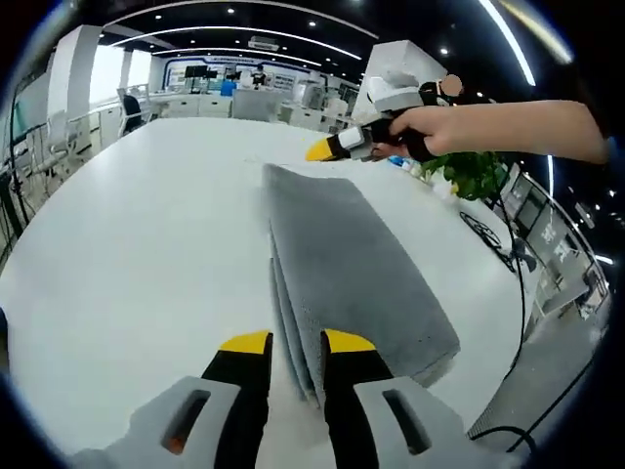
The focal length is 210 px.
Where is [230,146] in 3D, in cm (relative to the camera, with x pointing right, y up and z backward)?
(-19.8, 24.3, -48.4)

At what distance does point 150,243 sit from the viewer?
0.18m

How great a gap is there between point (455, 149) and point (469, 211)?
2.641 feet

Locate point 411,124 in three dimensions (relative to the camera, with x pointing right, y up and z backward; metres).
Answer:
(0.124, 0.133, -0.192)

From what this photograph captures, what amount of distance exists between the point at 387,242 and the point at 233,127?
69.0cm

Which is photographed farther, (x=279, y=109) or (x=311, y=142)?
(x=279, y=109)

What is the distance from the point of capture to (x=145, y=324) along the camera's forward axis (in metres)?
0.12

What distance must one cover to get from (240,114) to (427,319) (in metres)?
2.41

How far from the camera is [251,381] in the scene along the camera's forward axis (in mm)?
61

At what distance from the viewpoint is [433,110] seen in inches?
6.52

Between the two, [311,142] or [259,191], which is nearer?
[259,191]

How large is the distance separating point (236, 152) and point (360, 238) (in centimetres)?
36.3

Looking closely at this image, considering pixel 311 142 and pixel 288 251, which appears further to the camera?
pixel 311 142

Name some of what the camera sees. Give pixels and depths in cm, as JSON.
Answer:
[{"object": "green plant", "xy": [471, 176], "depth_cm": 53.6}, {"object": "grey towel", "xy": [342, 264], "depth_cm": 22.2}, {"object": "white worktop", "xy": [146, 225], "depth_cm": 20.0}]

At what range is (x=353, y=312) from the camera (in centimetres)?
17.7

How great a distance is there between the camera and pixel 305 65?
4787mm

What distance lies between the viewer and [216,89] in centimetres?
408.9

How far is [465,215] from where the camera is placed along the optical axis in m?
0.64
